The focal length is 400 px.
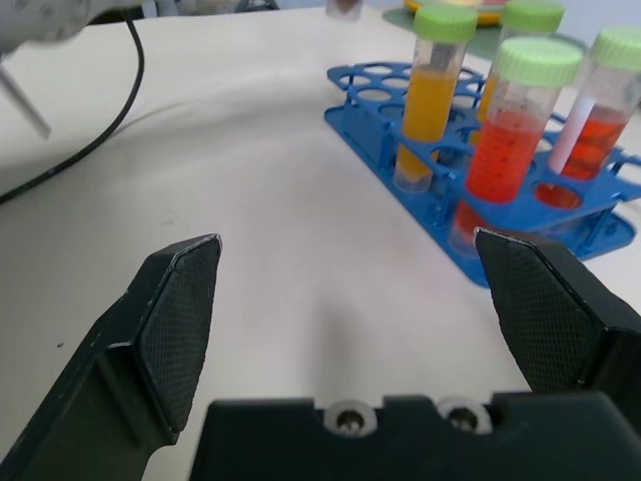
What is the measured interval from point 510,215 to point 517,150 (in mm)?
33

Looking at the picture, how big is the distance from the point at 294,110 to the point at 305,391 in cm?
28.2

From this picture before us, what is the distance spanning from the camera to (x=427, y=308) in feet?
0.68

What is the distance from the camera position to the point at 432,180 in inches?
11.13

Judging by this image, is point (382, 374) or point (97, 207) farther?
point (97, 207)

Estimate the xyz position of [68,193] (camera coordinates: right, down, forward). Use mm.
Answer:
(-172, -32, 271)

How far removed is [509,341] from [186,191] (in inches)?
9.34

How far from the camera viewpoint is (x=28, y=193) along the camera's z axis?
0.27 m

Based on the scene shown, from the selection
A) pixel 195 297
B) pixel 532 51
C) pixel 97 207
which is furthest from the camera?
pixel 97 207

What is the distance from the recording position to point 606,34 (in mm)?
188

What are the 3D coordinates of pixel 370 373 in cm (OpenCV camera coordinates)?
(2.4, 6.0, 17.7)

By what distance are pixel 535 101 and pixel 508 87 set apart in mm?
13

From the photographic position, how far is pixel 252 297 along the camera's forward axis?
207 millimetres

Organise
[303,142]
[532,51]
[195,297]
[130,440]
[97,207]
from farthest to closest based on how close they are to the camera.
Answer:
[303,142]
[97,207]
[532,51]
[195,297]
[130,440]

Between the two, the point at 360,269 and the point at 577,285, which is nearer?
the point at 577,285

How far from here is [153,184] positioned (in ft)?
0.92

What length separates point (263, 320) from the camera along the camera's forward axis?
197 mm

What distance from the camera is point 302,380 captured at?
173 millimetres

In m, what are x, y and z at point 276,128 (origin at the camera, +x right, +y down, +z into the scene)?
(-0.035, -0.099, 0.350)

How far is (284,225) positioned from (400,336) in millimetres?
102

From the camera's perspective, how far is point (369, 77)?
0.34m

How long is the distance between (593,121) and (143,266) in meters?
0.23

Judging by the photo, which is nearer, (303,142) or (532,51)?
(532,51)
